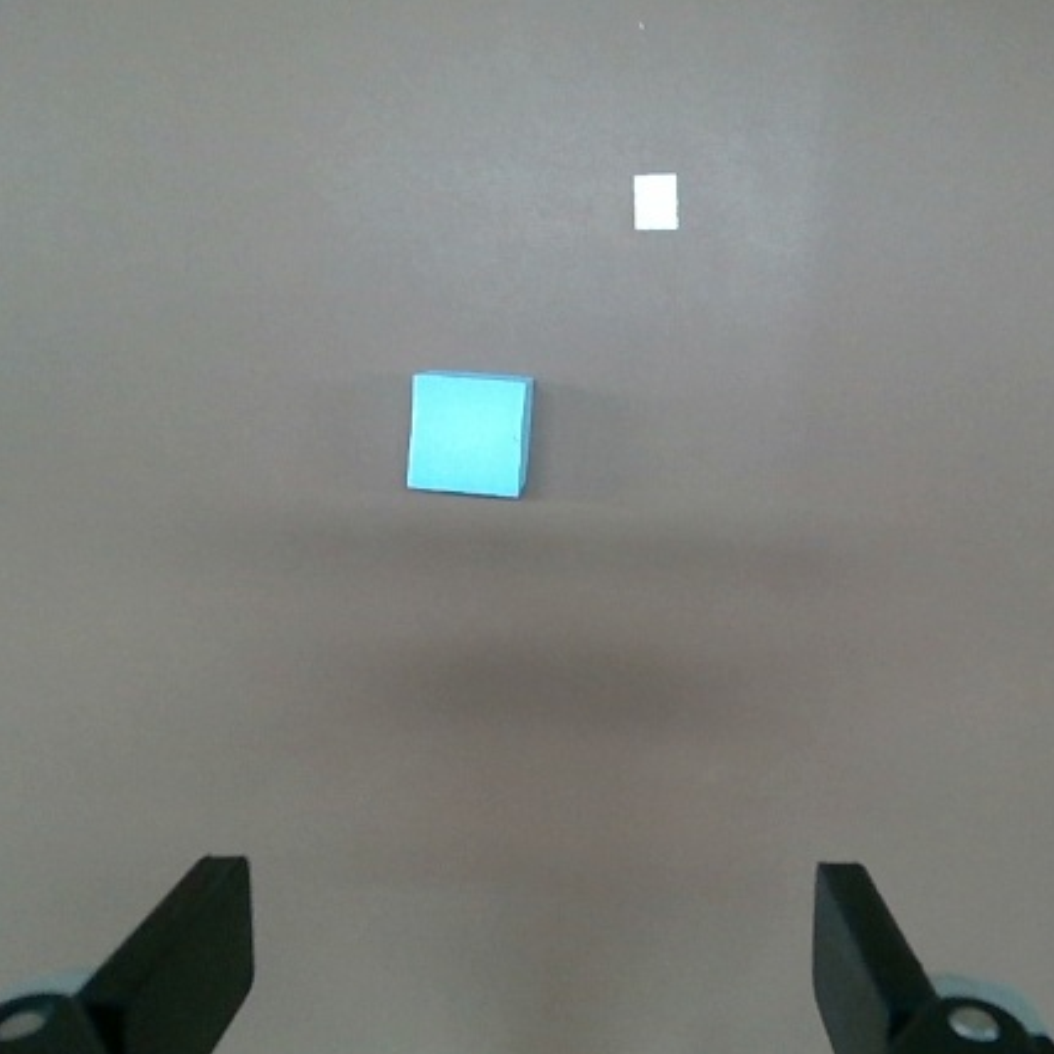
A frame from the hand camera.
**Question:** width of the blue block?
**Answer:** 64 mm.

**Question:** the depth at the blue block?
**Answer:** 512 mm.

